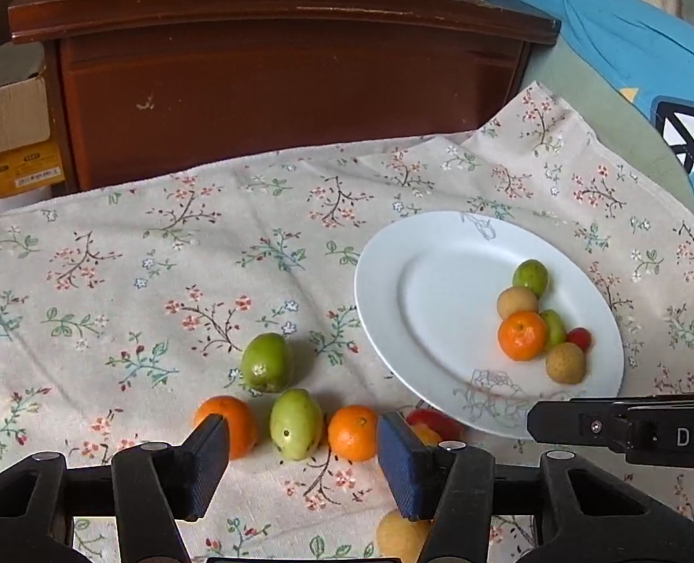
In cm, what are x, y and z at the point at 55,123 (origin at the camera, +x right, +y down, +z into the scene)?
(-22.4, -12.7, 32.5)

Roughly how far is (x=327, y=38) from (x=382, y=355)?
10.16 inches

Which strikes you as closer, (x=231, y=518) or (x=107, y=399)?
(x=231, y=518)

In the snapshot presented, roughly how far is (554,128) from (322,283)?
30.5cm

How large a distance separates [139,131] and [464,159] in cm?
30.6

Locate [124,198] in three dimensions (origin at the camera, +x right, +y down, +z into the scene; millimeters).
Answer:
(-173, -67, 357)

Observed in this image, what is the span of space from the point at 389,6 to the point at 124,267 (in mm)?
286

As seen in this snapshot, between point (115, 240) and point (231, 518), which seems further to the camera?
point (115, 240)

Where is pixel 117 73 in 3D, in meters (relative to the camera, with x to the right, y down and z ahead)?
(-0.166, -0.157, 0.317)

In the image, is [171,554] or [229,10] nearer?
[171,554]

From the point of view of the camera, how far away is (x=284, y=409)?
239mm

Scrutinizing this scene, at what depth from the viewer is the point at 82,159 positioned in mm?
352

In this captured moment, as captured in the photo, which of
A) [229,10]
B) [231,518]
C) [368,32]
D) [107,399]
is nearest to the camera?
[231,518]

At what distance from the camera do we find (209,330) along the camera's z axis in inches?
11.54

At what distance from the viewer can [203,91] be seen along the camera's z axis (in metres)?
0.360

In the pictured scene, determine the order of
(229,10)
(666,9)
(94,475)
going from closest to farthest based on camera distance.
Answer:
(94,475) < (229,10) < (666,9)

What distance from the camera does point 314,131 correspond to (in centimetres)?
43.6

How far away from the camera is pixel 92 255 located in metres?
0.318

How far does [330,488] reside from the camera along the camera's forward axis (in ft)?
0.772

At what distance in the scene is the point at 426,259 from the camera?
14.36 inches

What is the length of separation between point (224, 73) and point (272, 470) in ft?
0.955

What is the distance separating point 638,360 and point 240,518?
30.5 centimetres

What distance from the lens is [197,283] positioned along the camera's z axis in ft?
1.043
